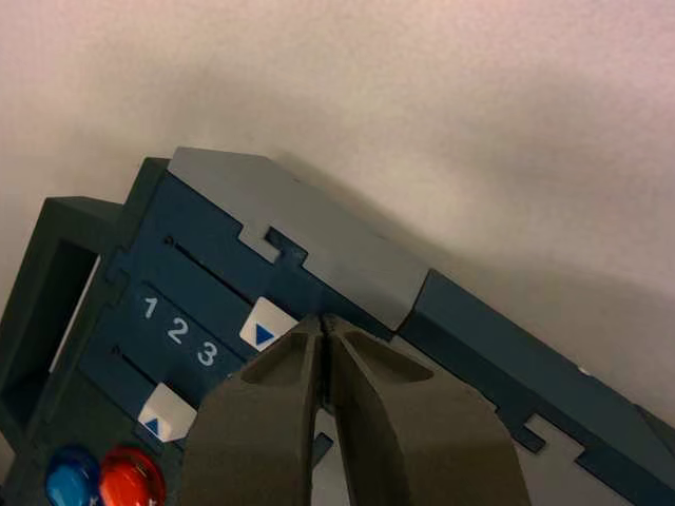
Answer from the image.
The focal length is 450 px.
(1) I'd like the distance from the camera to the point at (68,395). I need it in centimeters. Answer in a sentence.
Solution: Seen from the camera, the point at (68,395) lies at a depth of 18.7 centimeters.
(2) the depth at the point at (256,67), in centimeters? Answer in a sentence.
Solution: The camera sees the point at (256,67) at a depth of 23.3 centimeters.
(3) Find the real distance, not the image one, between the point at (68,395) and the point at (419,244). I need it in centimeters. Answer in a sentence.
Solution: The direct distance between the point at (68,395) and the point at (419,244) works out to 17.7 centimeters.
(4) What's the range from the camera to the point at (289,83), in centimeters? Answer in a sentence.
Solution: The point at (289,83) sits 22.9 centimeters from the camera.
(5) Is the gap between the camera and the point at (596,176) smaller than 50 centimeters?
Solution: yes
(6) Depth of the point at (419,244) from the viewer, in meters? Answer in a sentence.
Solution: The point at (419,244) appears at a camera distance of 0.223 meters.
